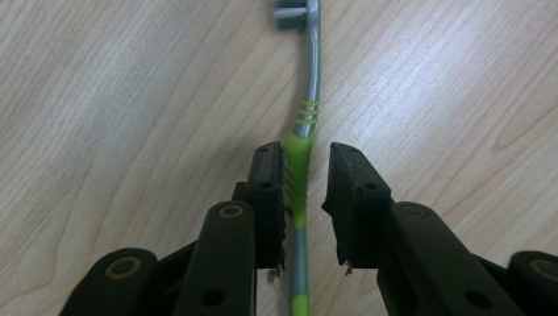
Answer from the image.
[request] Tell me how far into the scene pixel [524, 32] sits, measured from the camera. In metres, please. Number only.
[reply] 0.116
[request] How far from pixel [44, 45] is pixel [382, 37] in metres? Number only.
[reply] 0.130
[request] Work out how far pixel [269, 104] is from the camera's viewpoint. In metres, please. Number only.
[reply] 0.116
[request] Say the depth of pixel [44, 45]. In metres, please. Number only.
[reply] 0.106
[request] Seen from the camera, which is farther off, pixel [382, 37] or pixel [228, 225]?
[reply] pixel [382, 37]
